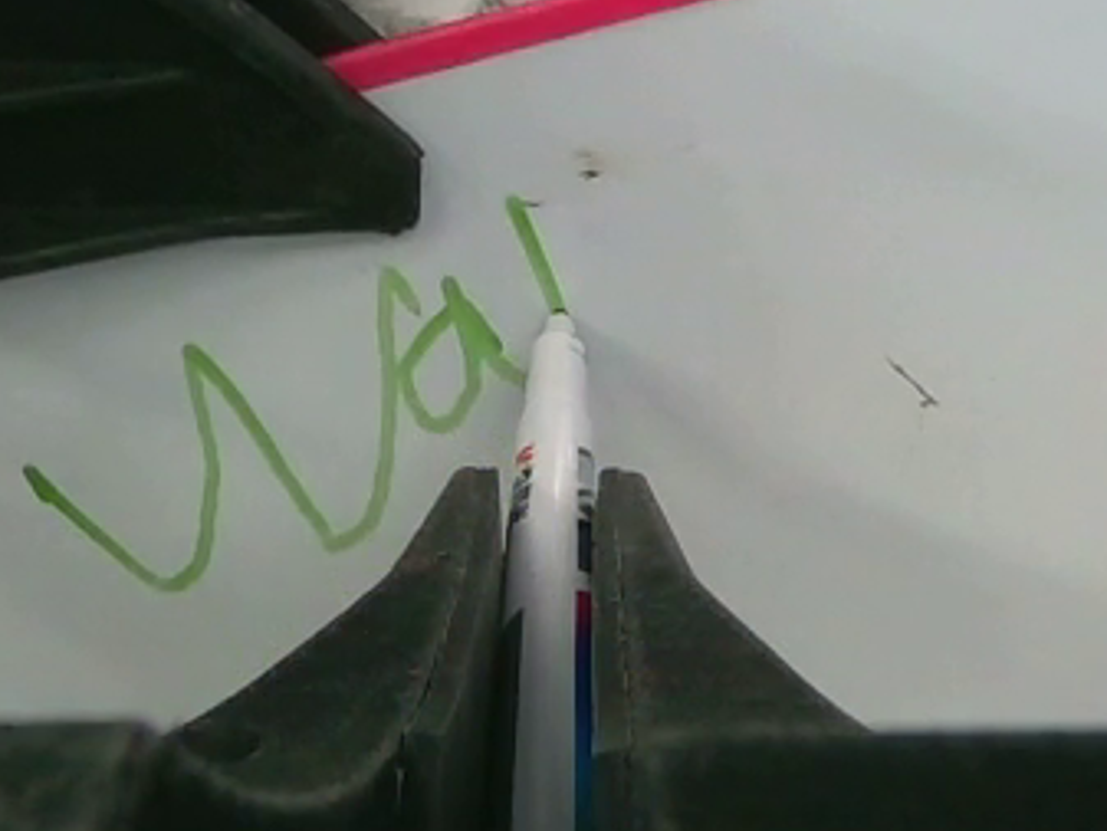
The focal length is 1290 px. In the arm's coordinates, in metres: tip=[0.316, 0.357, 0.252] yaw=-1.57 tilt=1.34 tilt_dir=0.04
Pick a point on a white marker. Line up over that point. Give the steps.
White marker: at (556, 474)
Where the gripper would land: (560, 506)
Offset right in the image ≈ 0.000 m
Offset up in the image ≈ 0.003 m
Image right, in the arm's axes = (cos(yaw), sin(yaw)) = (cos(-1.57), sin(-1.57)) = (0.001, -1.000)
Image up, in the arm's axes = (-sin(yaw), cos(yaw)) = (1.000, 0.001)
Move = offset right · image right + offset up · image up = 0.000 · (0.001, -1.000) + 0.003 · (1.000, 0.001) = (0.003, 0.000) m
New position = tip + move = (0.316, 0.357) + (0.003, 0.000) = (0.319, 0.357) m
Length of the move = √(0.003² + 0.000²) = 0.003 m
Lined up to begin with (within 0.02 m)? 0.003 < 0.02, so yes
